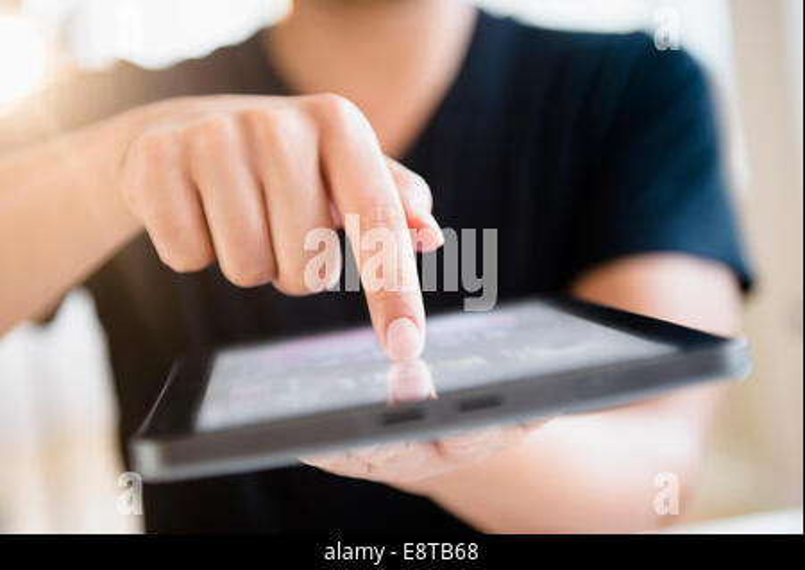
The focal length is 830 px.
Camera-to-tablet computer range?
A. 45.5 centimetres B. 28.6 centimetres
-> B
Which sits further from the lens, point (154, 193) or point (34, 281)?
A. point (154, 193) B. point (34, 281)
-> B
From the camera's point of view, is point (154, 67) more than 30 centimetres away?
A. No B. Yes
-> B
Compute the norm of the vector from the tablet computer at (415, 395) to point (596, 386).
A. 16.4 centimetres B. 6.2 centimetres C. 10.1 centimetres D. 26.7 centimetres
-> B
